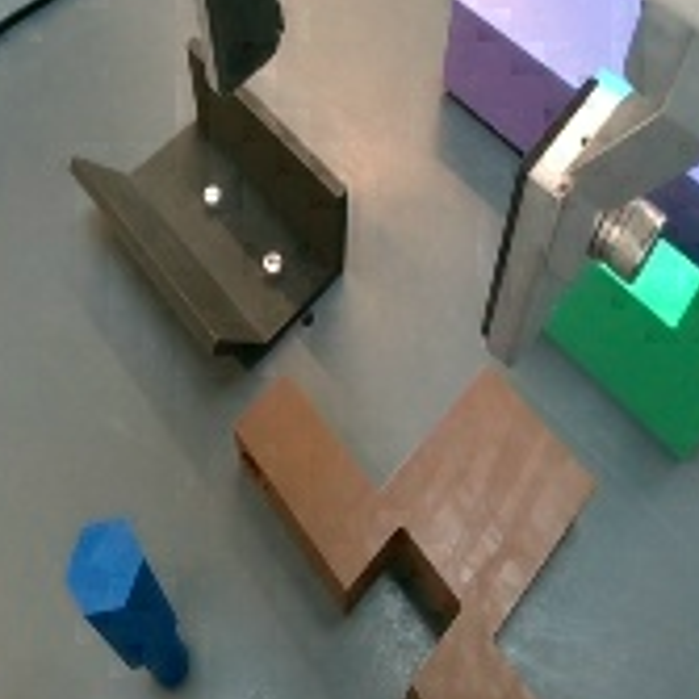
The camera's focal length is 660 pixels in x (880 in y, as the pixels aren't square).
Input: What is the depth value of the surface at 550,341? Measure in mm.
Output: Around 338 mm.
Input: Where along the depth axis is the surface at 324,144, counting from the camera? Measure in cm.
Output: Its depth is about 38.9 cm.
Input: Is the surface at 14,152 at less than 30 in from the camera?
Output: yes
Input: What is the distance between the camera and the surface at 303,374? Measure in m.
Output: Depth: 0.328 m.
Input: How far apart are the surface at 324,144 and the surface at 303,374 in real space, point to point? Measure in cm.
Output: Looks like 11.9 cm.
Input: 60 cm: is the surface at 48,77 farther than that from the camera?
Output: no
